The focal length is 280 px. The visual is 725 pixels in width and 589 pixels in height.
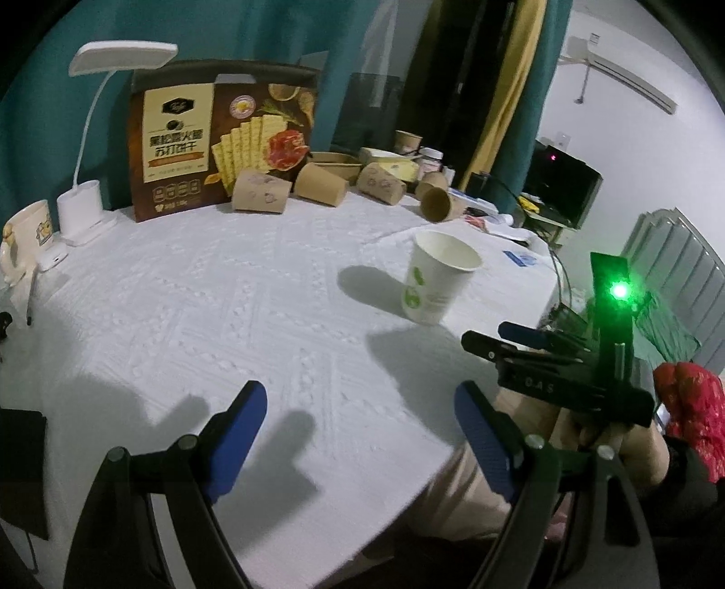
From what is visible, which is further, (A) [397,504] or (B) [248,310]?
(B) [248,310]

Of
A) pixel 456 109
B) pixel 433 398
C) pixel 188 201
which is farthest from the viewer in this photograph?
pixel 456 109

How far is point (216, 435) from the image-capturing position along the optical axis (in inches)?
2.97

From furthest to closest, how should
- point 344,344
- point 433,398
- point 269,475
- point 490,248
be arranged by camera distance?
point 490,248
point 344,344
point 433,398
point 269,475

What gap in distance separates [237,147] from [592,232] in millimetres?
2289

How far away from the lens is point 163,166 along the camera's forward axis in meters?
0.305

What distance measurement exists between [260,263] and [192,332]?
12.6 cm

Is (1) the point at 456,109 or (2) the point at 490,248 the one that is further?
(1) the point at 456,109

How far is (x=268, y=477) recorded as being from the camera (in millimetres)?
146

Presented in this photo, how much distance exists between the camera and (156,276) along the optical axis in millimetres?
252

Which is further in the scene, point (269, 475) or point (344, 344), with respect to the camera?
point (344, 344)

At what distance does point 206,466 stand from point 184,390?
0.140 meters

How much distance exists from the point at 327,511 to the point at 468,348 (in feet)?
0.549

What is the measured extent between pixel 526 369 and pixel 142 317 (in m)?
0.323

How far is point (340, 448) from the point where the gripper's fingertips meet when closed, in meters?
0.076

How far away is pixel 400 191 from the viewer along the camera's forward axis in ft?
1.758

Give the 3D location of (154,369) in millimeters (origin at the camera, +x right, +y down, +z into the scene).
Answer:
(-165, 48, 176)

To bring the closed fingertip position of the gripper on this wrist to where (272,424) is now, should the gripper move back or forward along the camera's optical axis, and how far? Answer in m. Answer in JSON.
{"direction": "forward", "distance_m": 0.045}

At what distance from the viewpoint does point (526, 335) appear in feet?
0.809

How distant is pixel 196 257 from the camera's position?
0.294m

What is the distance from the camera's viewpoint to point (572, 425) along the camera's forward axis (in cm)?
16.1

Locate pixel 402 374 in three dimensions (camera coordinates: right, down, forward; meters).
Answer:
(0.037, 0.057, 0.236)

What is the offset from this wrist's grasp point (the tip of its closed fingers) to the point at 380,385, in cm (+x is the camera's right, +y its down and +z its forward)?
(1.8, 2.8, 9.3)

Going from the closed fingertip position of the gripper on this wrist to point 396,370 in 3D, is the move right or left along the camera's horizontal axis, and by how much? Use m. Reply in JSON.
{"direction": "right", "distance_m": 0.033}

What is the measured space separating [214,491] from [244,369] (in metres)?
0.150

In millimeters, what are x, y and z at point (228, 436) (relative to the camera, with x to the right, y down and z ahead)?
(-43, 42, 78)

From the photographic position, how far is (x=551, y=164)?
140.3cm
